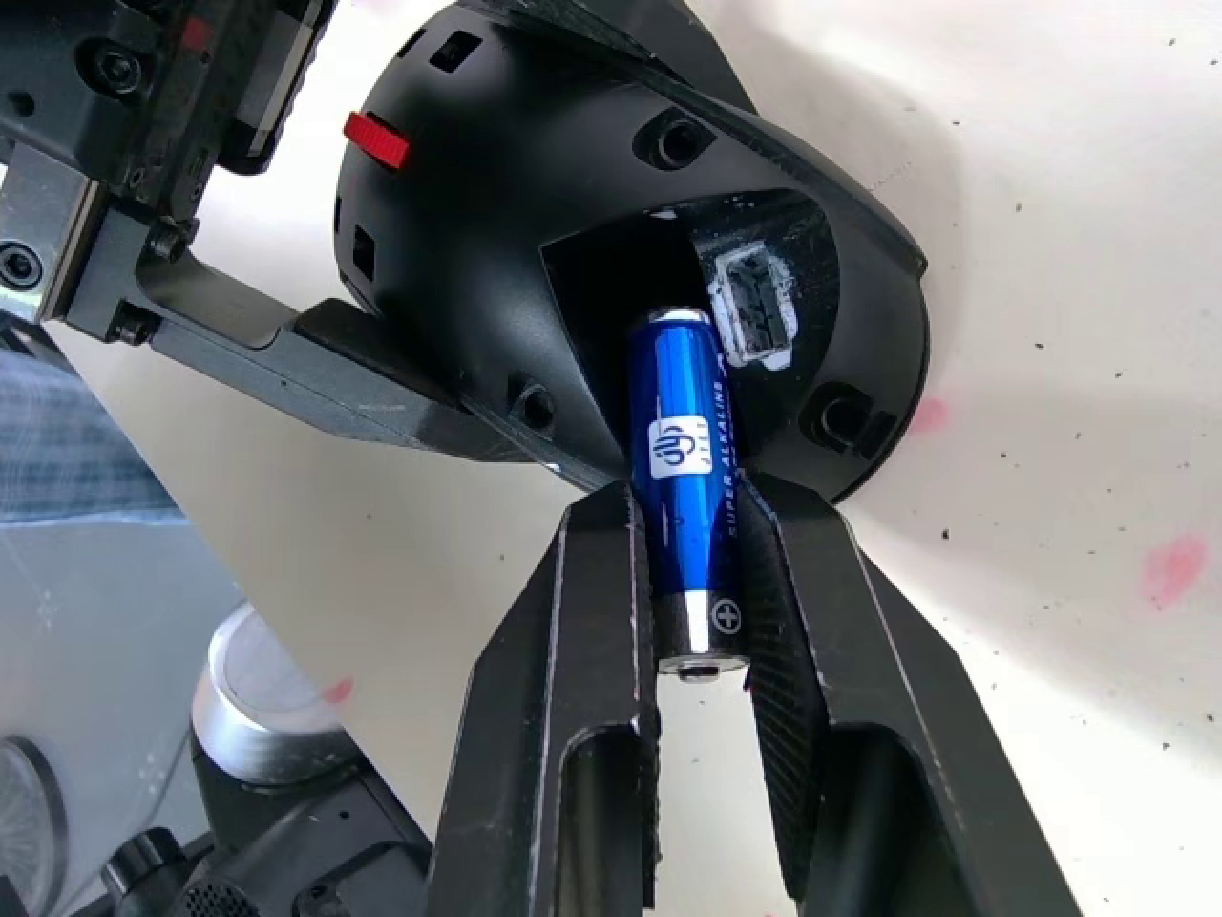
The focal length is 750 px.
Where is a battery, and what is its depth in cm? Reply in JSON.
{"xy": [684, 467], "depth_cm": 9.4}
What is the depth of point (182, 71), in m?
0.094
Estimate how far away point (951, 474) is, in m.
0.109
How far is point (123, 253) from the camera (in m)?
0.098
